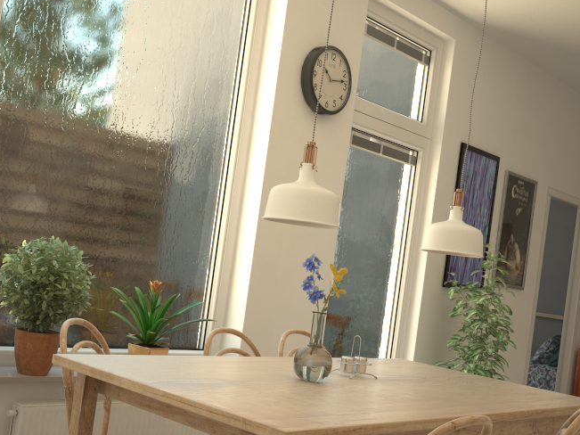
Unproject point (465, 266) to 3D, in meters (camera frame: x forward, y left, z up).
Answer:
(5.66, -1.23, -0.35)

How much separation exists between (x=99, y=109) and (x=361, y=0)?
183 cm

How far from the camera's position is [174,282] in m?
3.90

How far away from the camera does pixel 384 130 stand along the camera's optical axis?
500cm

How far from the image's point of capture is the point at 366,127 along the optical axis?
4866 millimetres

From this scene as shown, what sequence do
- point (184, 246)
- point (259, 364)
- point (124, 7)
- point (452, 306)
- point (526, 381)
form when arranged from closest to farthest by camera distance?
point (259, 364) → point (124, 7) → point (184, 246) → point (452, 306) → point (526, 381)

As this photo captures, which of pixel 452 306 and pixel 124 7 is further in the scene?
pixel 452 306

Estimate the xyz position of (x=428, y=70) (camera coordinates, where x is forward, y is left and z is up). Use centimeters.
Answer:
(539, -92, 98)

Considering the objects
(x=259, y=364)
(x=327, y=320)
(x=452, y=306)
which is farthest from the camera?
(x=452, y=306)

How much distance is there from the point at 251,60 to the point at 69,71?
110 centimetres

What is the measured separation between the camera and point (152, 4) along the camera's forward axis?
3.71 m

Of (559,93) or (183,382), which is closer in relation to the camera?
(183,382)

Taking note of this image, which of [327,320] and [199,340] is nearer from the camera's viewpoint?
[199,340]

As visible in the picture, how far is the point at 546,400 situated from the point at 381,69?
2734mm

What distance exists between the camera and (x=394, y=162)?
203 inches

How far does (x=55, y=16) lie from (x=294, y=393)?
2.05m

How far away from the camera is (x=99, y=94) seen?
11.5ft

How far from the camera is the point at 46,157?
332 centimetres

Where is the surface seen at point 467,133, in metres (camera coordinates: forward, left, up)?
(5.59, -1.22, 0.58)

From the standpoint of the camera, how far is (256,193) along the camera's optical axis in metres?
4.10

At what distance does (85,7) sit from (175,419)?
210cm

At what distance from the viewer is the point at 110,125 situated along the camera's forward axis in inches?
140

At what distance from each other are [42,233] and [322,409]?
6.06 ft
